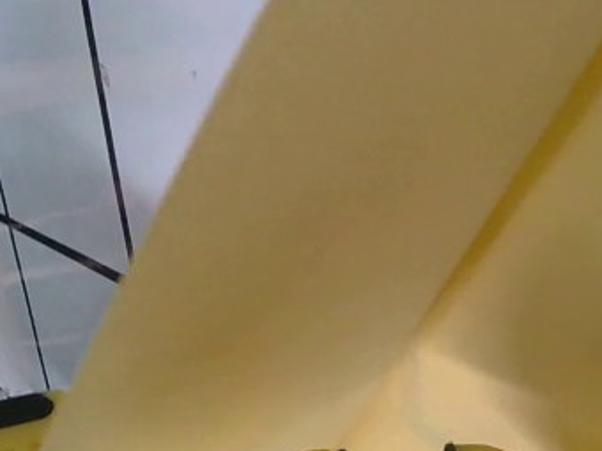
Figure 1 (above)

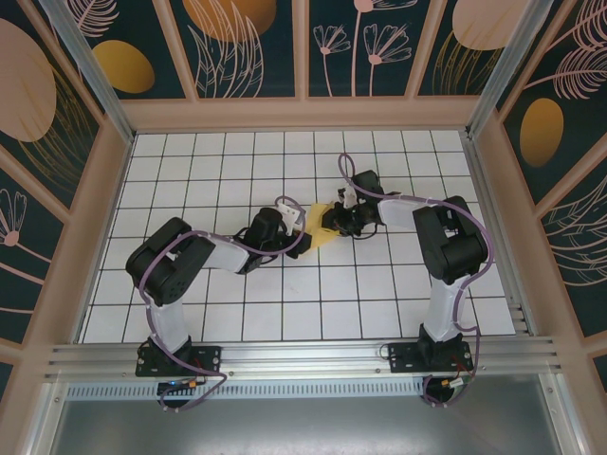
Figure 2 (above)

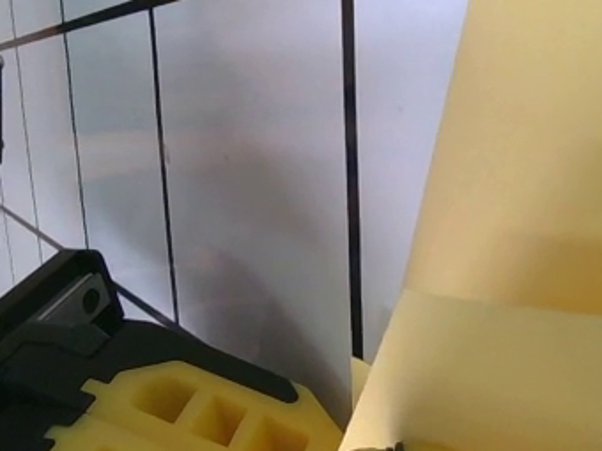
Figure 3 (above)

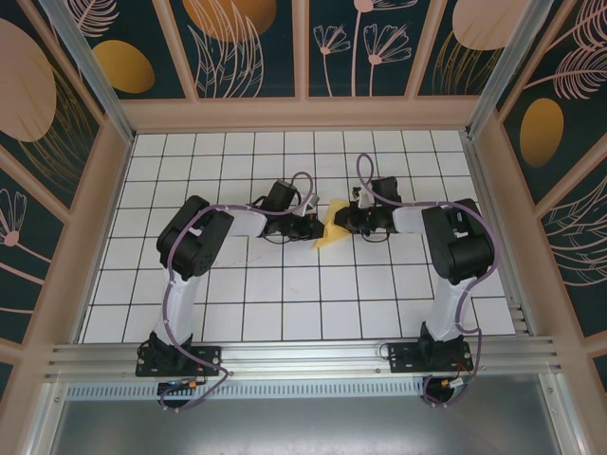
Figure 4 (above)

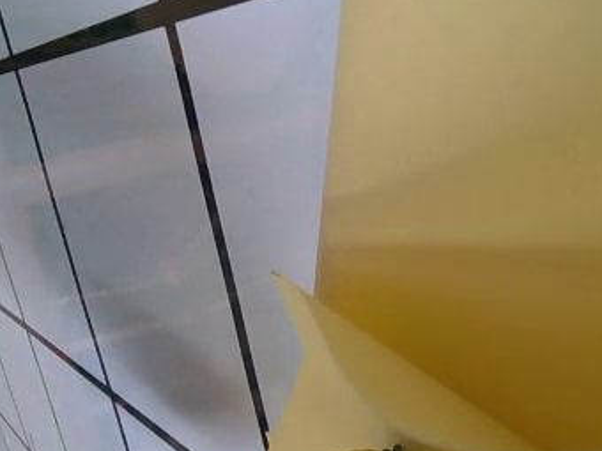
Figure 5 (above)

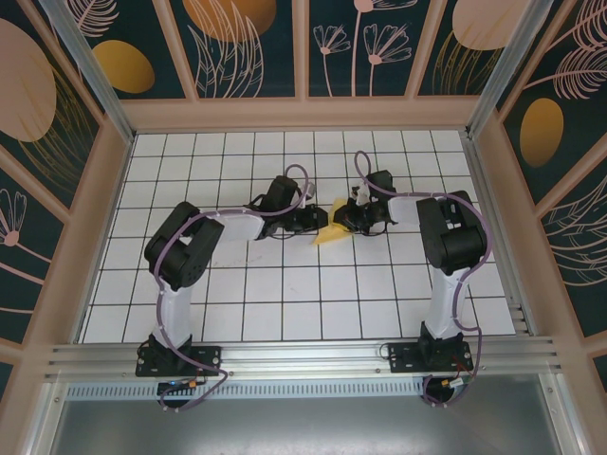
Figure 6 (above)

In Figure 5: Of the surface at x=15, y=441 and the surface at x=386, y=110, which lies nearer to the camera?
the surface at x=386, y=110
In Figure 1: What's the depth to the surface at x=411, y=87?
The camera is 7.5 centimetres from the surface at x=411, y=87.
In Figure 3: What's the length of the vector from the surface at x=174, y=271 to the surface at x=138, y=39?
Roughly 7.2 centimetres in a straight line.
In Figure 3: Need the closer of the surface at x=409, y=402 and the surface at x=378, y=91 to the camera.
the surface at x=409, y=402
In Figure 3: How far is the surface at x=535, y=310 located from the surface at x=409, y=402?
Close to 2.3 centimetres.
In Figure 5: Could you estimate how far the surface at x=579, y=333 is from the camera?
Estimated at 6.4 centimetres.
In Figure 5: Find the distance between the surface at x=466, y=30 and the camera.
6.6 centimetres, roughly.
